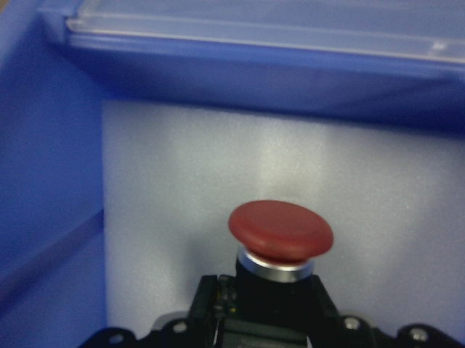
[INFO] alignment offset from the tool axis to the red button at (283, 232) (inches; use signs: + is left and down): -0.3, -1.5
